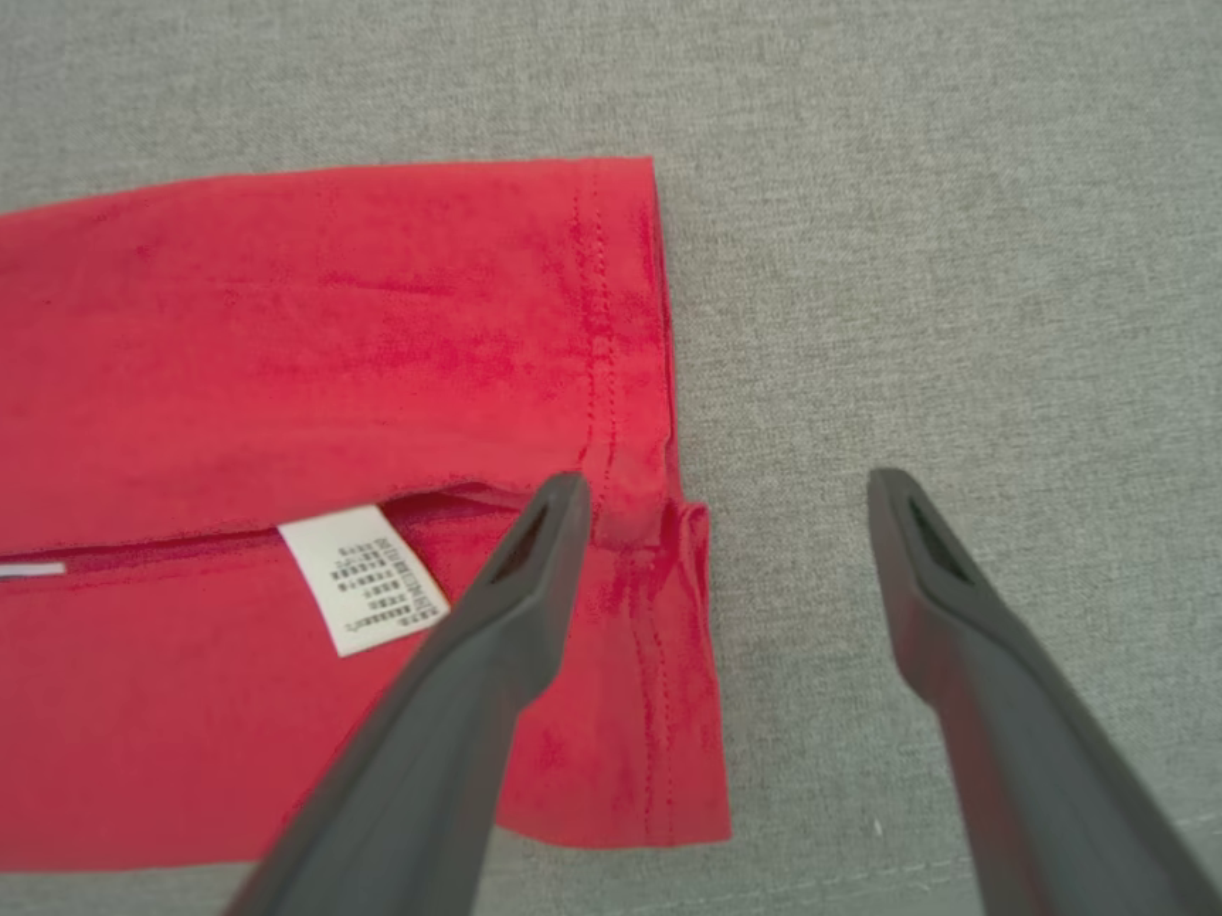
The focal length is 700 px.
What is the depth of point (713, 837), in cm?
14.3
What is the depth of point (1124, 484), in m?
0.163
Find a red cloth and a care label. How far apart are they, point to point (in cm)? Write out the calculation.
Red cloth: at (116, 377), depth: about 14.9 cm
Care label: at (382, 601), depth: about 14.4 cm
Gap across the image: about 7.7 cm
Depth gap = 14.9 - 14.4 = 0.5 cm
Total distance = sqrt(gap across the image^2 + depth gap^2) = sqrt(7.7^2 + 0.5^2) = 7.7 cm
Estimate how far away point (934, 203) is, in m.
0.172
